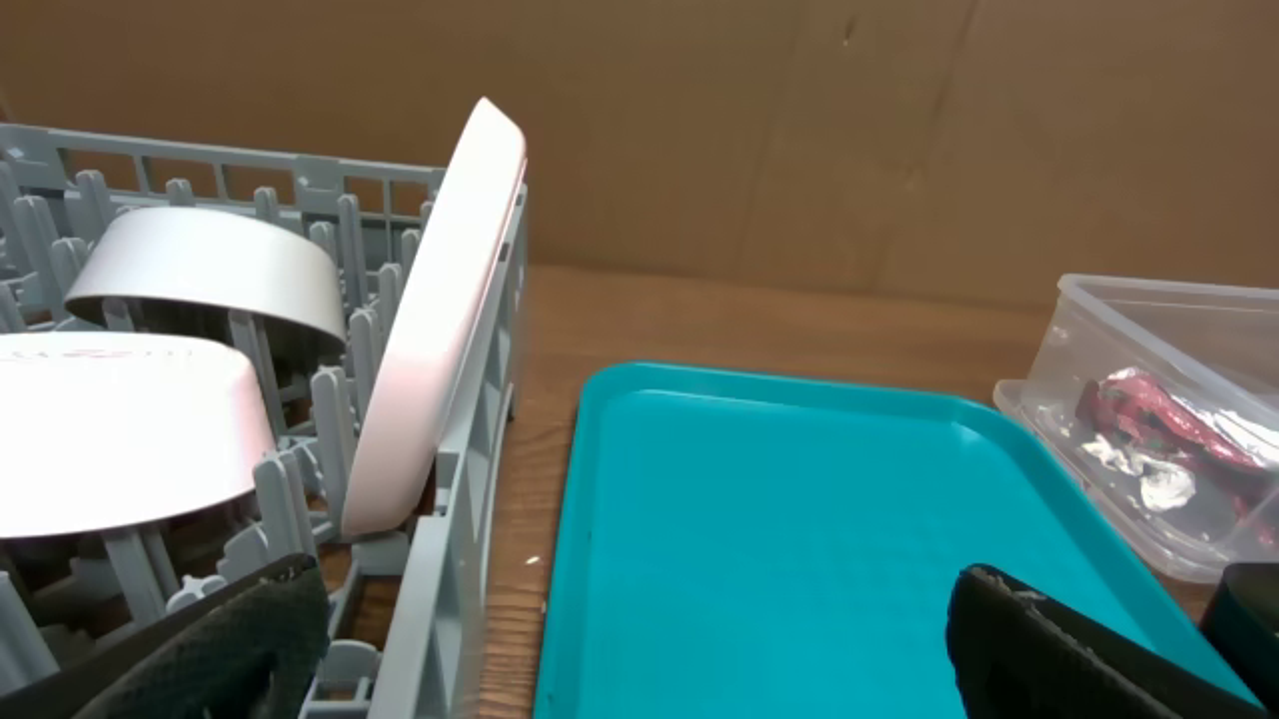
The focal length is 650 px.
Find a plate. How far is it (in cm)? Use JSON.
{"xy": [432, 318], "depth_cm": 19.3}
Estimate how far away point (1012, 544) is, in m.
0.358
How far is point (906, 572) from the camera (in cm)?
32.8
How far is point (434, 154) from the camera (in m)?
0.550
